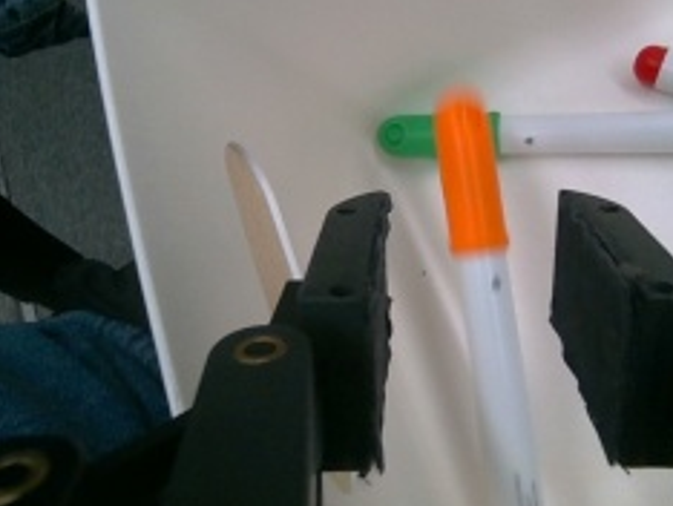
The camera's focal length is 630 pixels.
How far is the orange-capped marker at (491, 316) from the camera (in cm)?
20.1
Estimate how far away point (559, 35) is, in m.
0.23
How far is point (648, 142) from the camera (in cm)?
22.0
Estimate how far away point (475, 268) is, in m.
0.20
